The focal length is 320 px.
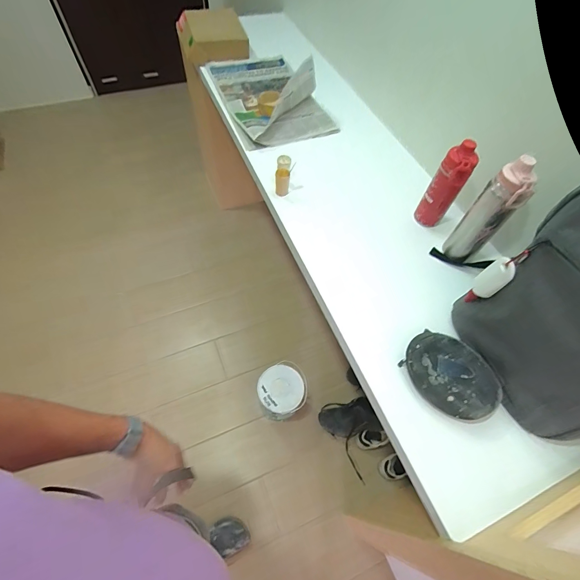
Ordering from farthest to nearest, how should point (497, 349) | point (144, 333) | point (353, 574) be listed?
1. point (144, 333)
2. point (353, 574)
3. point (497, 349)

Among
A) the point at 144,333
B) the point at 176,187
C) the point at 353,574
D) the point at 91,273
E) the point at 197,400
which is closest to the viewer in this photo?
the point at 353,574

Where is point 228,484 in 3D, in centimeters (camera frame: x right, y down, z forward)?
(-22.6, 72.0, 120.4)

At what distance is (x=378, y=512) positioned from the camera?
1139 mm

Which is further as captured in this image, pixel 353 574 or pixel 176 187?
pixel 176 187

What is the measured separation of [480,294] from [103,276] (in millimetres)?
1642

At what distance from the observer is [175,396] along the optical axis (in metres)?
1.34

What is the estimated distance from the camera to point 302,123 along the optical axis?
1047 mm

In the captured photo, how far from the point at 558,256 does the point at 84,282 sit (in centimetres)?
180.8

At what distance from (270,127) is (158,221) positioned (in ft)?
3.62

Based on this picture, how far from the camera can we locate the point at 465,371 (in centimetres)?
61.9

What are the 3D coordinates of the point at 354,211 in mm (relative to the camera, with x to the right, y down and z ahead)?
(251, -307, 1268)

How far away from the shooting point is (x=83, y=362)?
1355 mm

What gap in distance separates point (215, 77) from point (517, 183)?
1.01m

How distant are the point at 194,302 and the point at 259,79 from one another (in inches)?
38.72

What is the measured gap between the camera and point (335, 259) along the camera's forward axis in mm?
1384

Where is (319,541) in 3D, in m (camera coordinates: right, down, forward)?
(0.101, 0.870, 1.122)

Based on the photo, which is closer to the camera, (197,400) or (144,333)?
(197,400)

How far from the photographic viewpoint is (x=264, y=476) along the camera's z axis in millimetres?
1217

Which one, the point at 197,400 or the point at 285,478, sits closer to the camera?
the point at 285,478

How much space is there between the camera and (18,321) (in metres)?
1.44

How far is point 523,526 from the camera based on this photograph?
49.8 centimetres

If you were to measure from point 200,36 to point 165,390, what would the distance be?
52.42 inches
